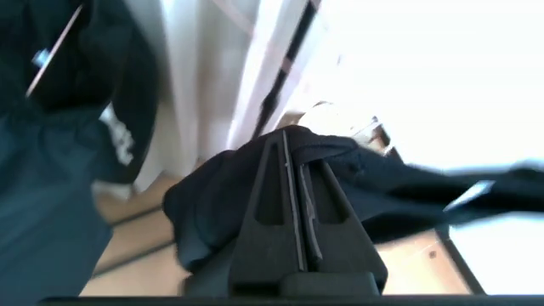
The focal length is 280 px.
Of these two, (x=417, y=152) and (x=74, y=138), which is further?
(x=417, y=152)

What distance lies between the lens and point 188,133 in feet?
3.123

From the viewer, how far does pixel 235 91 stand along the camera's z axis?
2.672ft

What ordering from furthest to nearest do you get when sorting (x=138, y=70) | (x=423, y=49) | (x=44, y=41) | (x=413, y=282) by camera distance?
(x=413, y=282), (x=423, y=49), (x=138, y=70), (x=44, y=41)

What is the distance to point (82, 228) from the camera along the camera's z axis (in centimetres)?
48.4

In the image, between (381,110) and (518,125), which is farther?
(381,110)

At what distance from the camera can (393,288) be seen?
130.7cm

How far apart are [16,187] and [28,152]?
4.1cm

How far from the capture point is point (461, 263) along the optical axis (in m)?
1.379

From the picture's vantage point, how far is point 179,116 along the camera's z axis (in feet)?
2.624

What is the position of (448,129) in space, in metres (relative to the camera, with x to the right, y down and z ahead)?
(0.807, -0.097, 1.240)

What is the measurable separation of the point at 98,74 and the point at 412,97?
1.311 meters

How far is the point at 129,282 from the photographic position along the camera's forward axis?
1065mm

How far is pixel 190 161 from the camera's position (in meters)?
1.142

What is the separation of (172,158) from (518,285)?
156.6cm

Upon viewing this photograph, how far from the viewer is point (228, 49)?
693mm

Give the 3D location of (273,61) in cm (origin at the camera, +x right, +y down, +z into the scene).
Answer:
(1.2, -27.8, 86.0)

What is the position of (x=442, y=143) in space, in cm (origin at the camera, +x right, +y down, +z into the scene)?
(80.5, -3.7, 128.0)

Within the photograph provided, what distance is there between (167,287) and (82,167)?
88.1 centimetres

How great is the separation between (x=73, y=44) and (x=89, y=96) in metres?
0.071

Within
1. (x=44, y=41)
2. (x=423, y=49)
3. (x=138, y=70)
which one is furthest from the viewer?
(x=423, y=49)

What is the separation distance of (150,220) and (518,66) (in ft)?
5.021

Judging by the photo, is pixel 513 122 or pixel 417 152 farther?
pixel 417 152
